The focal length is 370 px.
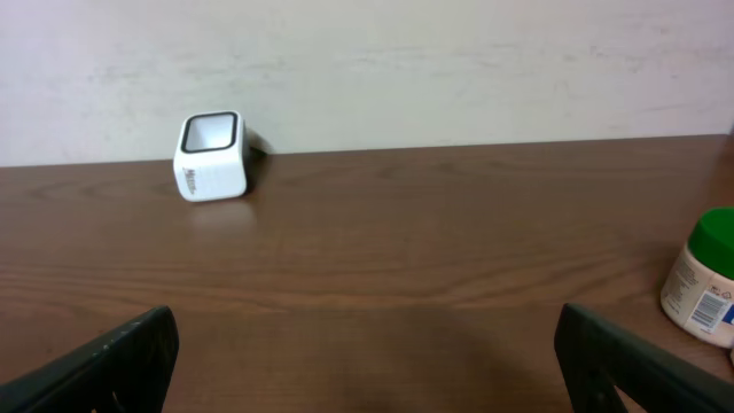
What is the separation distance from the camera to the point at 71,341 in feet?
1.02

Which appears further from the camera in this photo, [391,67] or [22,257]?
[391,67]

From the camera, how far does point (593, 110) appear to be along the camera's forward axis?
577 mm

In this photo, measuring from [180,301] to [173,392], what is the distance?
0.10 meters

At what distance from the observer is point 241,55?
1.805ft

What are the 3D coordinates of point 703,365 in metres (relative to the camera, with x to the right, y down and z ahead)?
(0.233, 0.110, 0.253)

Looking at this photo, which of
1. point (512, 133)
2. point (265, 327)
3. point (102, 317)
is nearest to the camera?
point (265, 327)

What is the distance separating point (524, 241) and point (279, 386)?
271 mm

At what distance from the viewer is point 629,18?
0.51 metres

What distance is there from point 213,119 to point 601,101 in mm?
584

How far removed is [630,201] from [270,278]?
417mm

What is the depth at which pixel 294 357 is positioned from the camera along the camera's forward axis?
0.28m

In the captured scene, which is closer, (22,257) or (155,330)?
(155,330)

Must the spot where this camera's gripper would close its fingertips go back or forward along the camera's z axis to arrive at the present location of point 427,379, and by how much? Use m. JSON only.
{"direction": "forward", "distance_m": 0.165}

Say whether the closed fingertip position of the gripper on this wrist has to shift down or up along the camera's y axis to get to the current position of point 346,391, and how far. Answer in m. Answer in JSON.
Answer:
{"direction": "down", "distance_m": 0.094}

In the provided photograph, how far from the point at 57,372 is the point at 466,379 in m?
0.25

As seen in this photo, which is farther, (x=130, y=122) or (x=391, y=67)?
(x=130, y=122)

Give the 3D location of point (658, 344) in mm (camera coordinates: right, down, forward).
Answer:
(215, 102, 269)

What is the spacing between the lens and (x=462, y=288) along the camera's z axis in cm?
33.2

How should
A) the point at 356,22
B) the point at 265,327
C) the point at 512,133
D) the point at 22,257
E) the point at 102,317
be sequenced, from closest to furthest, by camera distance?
the point at 265,327 → the point at 102,317 → the point at 22,257 → the point at 356,22 → the point at 512,133

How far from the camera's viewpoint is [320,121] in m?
0.60

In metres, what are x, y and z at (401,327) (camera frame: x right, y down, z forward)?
(0.031, 0.099, 0.299)

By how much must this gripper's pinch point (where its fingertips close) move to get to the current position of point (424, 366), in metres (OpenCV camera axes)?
(0.045, 0.082, 0.174)

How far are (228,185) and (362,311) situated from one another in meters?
0.28

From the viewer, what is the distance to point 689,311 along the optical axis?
270 millimetres

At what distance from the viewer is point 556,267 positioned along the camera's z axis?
0.35m

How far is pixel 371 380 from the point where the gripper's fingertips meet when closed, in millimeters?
189
